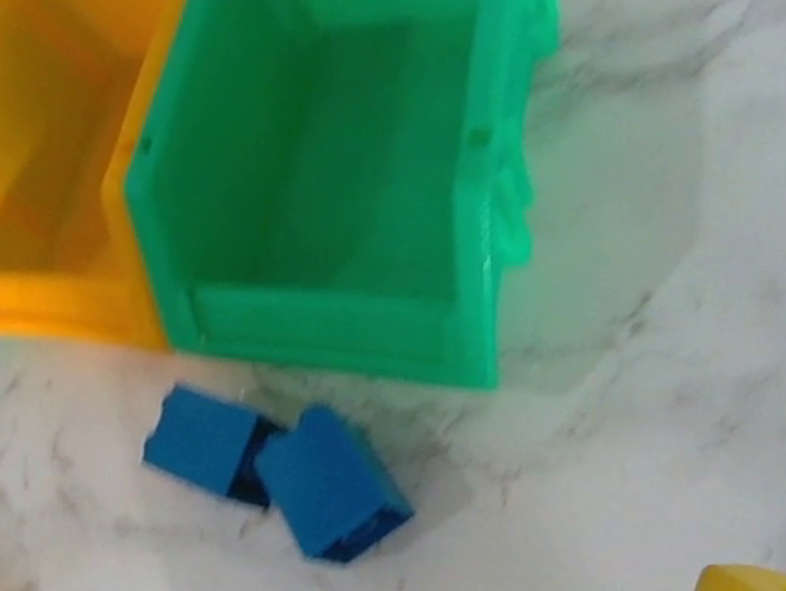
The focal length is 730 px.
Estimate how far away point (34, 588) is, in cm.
29.4
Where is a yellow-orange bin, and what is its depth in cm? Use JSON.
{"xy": [8, 194], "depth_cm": 33.7}
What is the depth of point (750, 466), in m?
0.210
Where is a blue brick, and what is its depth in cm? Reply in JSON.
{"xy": [340, 503], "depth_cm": 22.1}
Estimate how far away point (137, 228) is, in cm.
24.8
